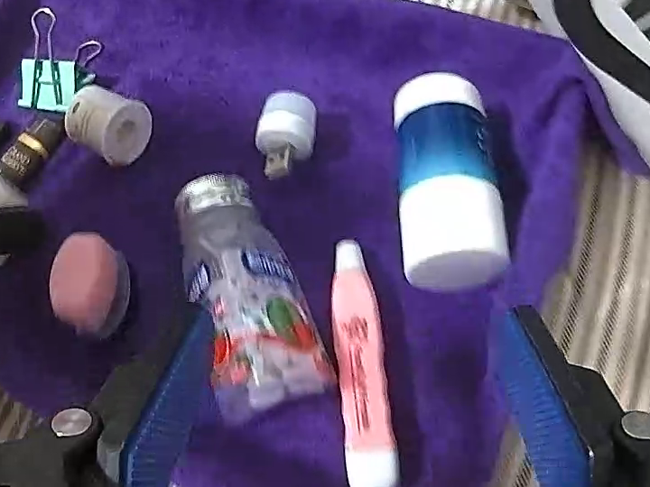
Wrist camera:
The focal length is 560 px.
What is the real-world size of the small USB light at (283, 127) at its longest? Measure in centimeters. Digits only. 3.5
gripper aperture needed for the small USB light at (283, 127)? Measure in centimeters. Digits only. 2.4
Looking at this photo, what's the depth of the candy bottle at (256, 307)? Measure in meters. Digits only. 0.160
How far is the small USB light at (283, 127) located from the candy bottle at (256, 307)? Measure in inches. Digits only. 3.2
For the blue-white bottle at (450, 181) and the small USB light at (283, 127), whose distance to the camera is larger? small USB light
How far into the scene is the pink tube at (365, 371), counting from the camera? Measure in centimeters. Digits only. 17.0
